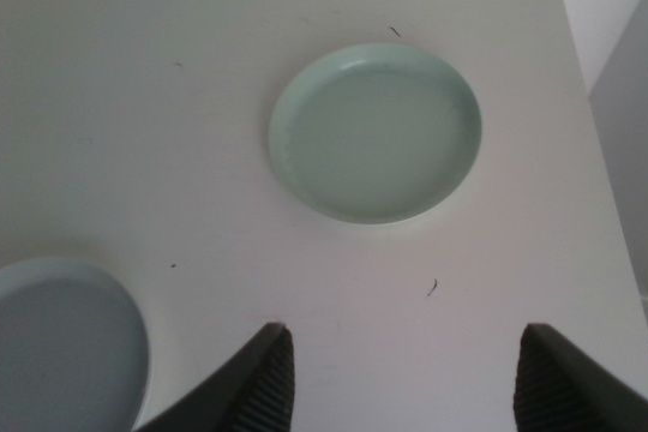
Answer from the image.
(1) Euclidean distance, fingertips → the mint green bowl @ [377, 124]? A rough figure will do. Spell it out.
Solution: Thirty-nine centimetres.
